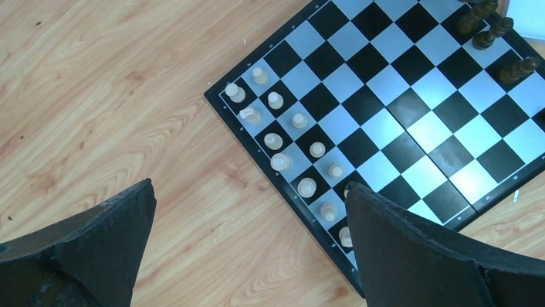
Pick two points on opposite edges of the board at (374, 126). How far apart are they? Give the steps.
Actual size ≈ 24.4 cm
Endpoints: (284, 198), (473, 49)
Apparent size = √((473 - 284)² + (198 - 49)²) = 241 px
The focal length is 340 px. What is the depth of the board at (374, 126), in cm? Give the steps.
Depth = focal length · actual size / apparent size = 340 · 24.4 / 241 = 34.4 cm
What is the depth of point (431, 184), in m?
0.334
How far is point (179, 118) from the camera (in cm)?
40.7
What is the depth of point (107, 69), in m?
0.429
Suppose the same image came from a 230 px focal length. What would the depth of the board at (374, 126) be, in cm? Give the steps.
Depth = focal length · actual size / apparent size = 230 · 24.4 / 241 = 23.3 cm
